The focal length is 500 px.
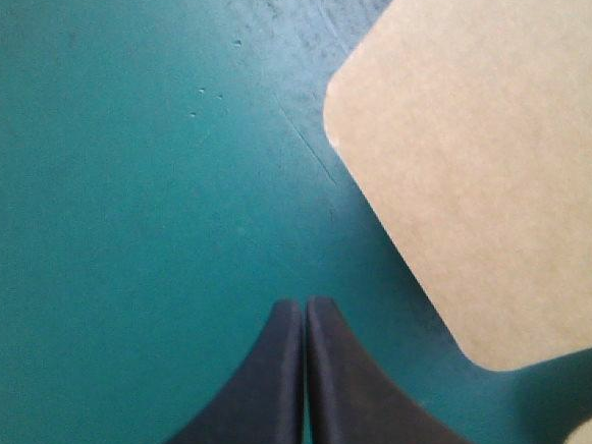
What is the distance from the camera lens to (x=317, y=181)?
0.251 m

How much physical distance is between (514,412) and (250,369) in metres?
0.197

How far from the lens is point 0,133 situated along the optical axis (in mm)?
279

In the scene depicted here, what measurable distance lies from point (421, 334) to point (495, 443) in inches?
2.33

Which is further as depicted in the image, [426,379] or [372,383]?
[426,379]

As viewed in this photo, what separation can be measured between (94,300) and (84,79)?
0.119m

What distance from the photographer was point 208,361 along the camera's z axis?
264 mm

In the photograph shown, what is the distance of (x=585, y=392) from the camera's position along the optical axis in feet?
0.764

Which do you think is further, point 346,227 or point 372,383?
point 346,227

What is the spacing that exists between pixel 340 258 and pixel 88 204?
0.138 meters

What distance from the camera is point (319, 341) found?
95 mm

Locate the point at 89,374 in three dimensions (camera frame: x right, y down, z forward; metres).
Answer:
(-0.111, 0.081, 0.276)

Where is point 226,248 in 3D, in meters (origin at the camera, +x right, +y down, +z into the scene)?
(-0.036, 0.014, 0.260)

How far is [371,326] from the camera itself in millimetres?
249

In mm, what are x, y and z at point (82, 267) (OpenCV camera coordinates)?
(-115, 24, 274)

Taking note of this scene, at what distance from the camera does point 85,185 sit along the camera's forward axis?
0.891 feet

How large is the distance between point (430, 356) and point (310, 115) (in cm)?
13.1

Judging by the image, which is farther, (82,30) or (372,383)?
(82,30)

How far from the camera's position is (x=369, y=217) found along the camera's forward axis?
0.812 feet

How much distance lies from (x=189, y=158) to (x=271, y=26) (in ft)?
0.259

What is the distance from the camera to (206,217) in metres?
0.261
